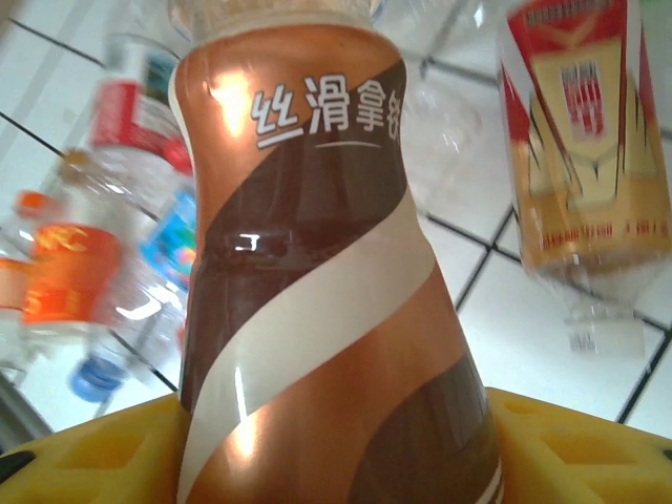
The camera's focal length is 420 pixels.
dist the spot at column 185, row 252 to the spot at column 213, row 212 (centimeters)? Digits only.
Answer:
19.6
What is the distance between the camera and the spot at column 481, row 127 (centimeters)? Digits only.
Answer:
27.0
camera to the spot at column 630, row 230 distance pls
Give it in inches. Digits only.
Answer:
6.8
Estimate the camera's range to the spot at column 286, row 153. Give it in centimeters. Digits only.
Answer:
6.3
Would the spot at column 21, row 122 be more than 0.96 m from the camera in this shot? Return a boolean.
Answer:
false
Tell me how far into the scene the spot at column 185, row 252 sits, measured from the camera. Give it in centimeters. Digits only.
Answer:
24.8
